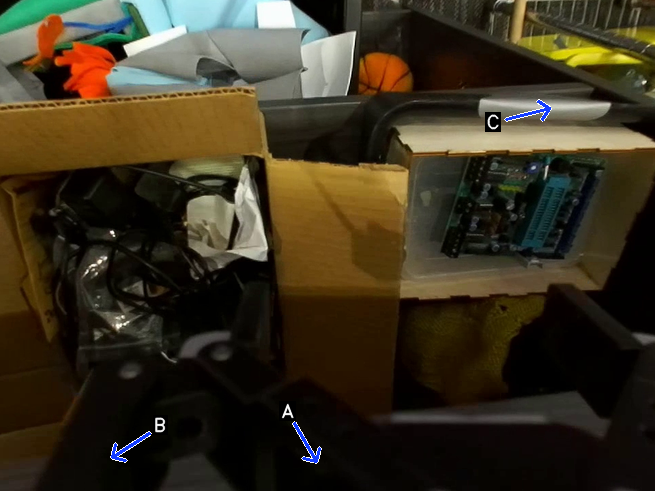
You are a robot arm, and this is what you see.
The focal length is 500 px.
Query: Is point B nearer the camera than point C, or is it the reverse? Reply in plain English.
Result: The nearer to the camera, of point B and point C, is point B.
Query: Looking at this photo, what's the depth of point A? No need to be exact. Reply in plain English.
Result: The depth of point A is 0.08 meters.
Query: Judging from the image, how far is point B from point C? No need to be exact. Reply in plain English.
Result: In the real scene, point B and point C are separated by 0.38 meters, point to point.
